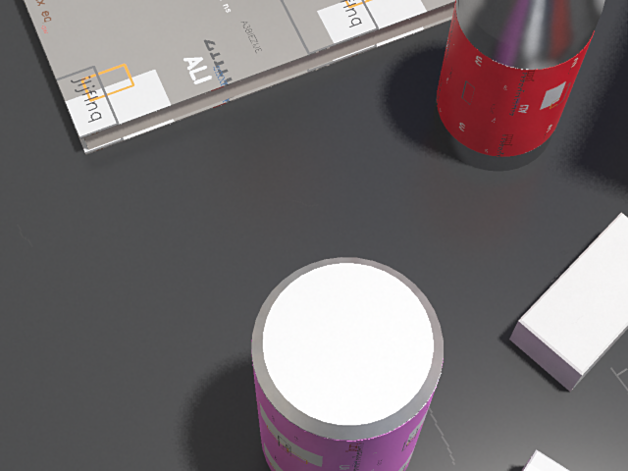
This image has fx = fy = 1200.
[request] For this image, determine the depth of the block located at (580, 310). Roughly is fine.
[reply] 52 cm
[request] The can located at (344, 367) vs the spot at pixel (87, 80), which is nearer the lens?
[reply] the can located at (344, 367)
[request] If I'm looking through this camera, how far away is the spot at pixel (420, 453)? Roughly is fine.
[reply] 52 cm
